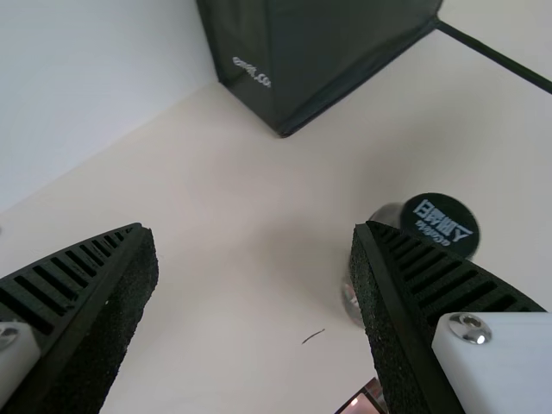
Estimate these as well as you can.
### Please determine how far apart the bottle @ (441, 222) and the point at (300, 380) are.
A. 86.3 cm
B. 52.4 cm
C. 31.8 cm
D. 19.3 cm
D

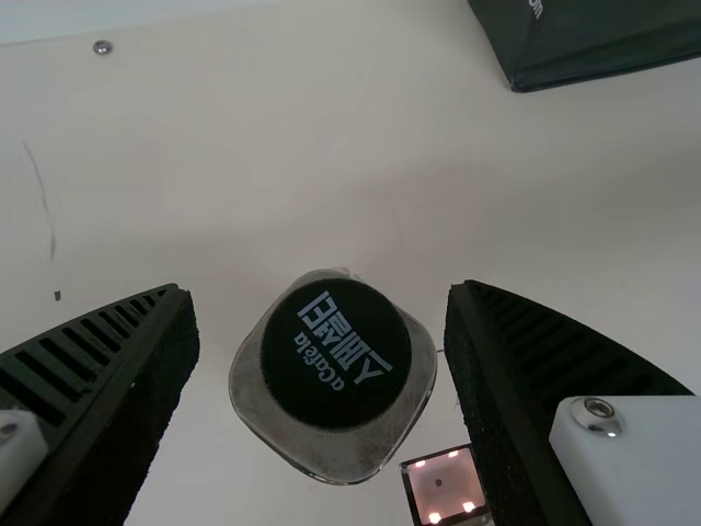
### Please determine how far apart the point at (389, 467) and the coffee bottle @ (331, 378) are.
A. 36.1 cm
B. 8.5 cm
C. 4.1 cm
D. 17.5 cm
D

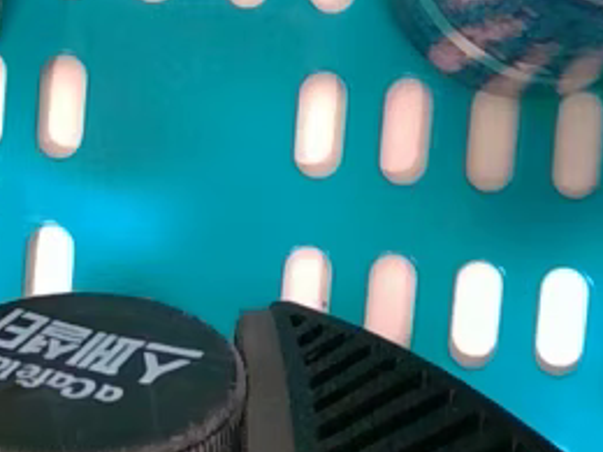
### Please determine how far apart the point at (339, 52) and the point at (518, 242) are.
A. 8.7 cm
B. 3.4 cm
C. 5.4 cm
C

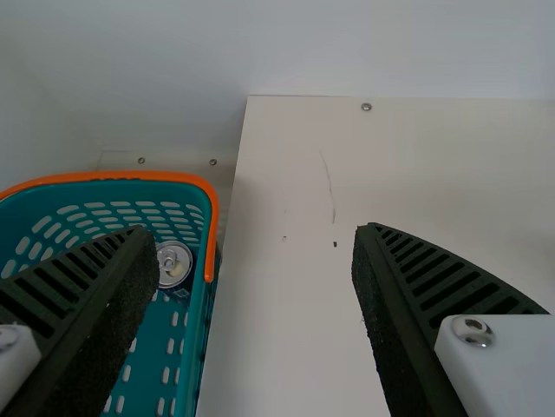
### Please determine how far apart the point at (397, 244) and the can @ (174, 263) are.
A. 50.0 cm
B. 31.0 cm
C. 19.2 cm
B

